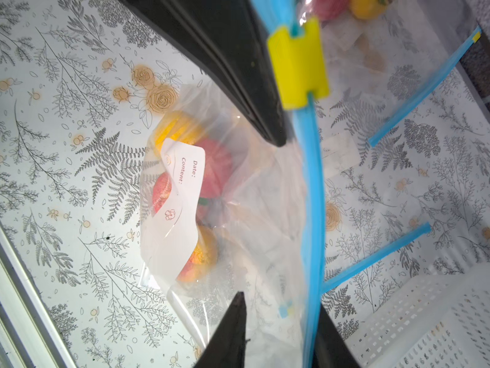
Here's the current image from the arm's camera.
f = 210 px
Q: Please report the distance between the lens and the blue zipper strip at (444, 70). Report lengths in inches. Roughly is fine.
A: 14 inches
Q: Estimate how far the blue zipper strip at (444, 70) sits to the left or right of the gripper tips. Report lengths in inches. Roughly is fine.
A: 11 inches to the right
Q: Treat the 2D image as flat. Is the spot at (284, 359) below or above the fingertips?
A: below
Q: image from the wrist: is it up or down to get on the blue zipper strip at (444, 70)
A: up
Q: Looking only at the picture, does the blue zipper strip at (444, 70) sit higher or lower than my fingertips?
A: higher
